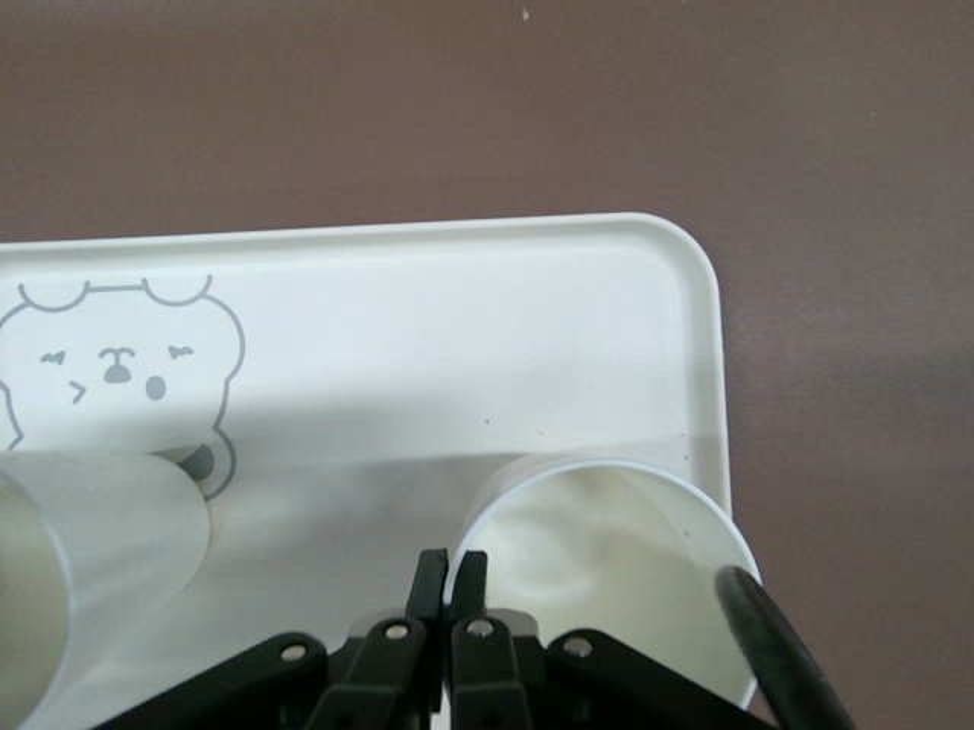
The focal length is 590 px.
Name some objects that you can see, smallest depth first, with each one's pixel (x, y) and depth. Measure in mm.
- white cup: [92, 546]; 150 mm
- white cup: [633, 552]; 197 mm
- white tray: [349, 396]; 232 mm

